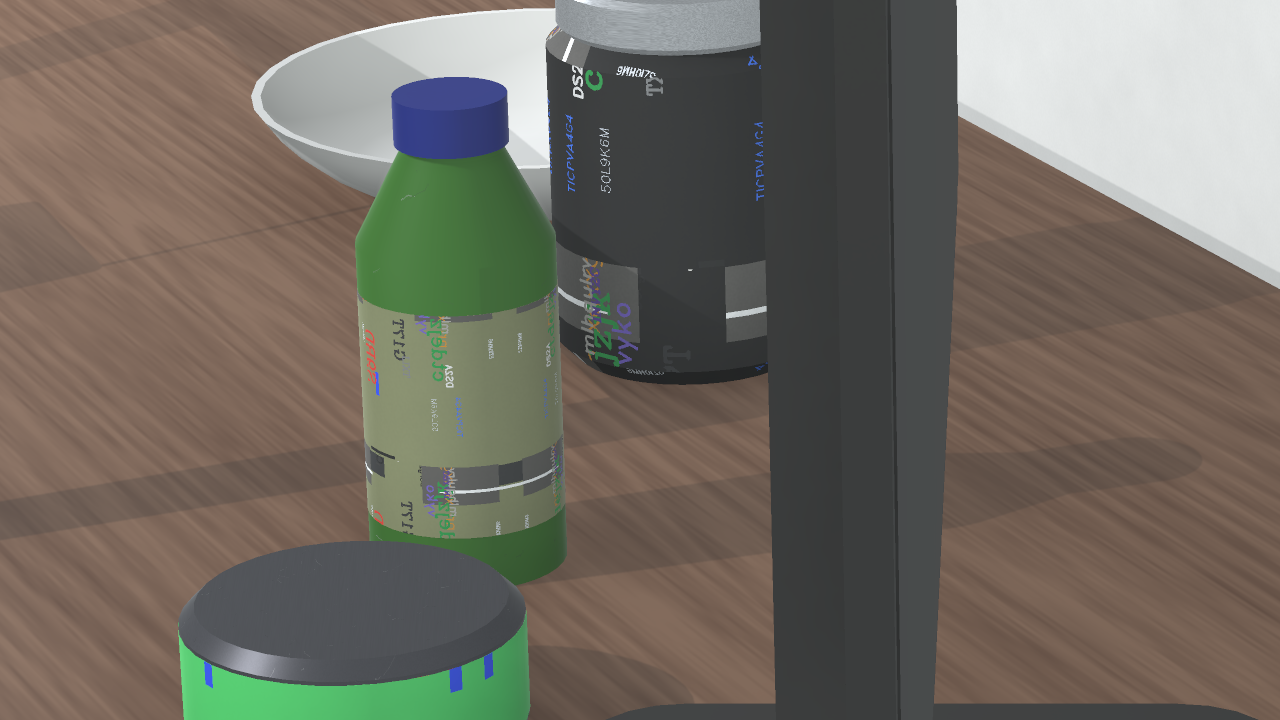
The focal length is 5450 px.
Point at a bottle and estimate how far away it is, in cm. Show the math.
Position in the image: (461, 339)
Edges: (359, 336), (559, 327)
Size in the image = sqrt((559 - 359)**2 + (336 - 327)**2) = 200 px
Physical size ~ 5.2 cm
Depth = focal length * physical size / size in the image = 5450 * 5.2 / 200 = 141.7 cm
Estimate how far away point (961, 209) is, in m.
1.715
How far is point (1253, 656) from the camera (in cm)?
136.9
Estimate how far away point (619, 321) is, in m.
1.563
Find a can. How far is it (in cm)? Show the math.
Position in the image: (356, 637)
Edges: (178, 630), (526, 630)
Size in the image = 526 - 178 = 348 px
Physical size ~ 8.4 cm
Depth = focal length * physical size / size in the image = 5450 * 8.4 / 348 = 131.6 cm
